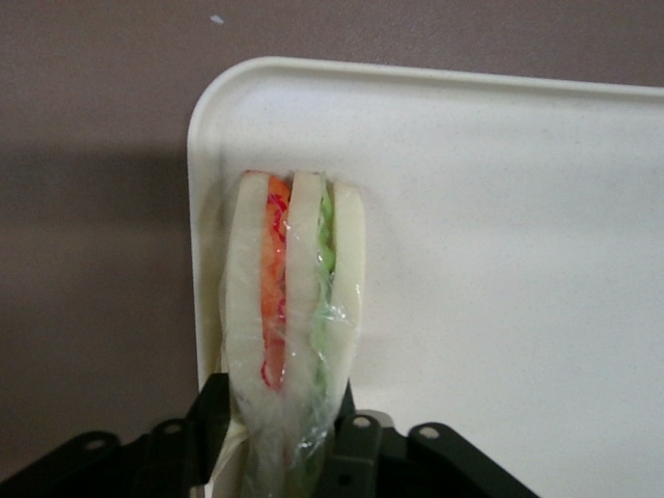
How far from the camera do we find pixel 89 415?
19.8cm

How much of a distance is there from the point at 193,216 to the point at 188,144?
30 millimetres

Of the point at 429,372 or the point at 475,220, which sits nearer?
the point at 475,220

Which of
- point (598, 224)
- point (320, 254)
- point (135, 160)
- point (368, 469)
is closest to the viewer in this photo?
point (368, 469)

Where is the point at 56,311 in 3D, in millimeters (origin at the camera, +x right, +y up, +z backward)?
(-127, -26, -182)

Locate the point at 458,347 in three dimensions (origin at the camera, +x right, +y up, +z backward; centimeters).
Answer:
(6.2, -4.7, -20.4)

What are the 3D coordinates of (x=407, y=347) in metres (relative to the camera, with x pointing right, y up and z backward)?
(0.036, -0.046, -0.201)

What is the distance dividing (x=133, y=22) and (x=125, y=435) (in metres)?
0.190

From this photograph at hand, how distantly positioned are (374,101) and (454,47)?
40mm

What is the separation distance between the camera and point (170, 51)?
0.157 meters

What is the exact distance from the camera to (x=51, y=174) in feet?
0.543

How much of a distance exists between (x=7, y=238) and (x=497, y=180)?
21.5 cm

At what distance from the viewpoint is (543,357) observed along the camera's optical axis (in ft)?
0.690

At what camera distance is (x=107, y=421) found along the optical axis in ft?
0.656

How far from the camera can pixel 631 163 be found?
0.186m

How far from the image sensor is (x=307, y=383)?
127 millimetres

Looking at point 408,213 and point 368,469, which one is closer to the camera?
point 368,469

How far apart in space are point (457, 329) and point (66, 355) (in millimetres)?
188

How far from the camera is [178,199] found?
17.3 centimetres

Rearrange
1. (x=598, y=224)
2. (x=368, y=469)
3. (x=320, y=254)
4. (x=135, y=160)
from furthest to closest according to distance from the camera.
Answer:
(x=598, y=224) → (x=135, y=160) → (x=320, y=254) → (x=368, y=469)

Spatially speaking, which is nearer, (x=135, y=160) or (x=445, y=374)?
(x=135, y=160)

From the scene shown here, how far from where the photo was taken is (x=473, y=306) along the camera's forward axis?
7.80 inches

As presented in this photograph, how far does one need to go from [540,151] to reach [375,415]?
0.135 metres
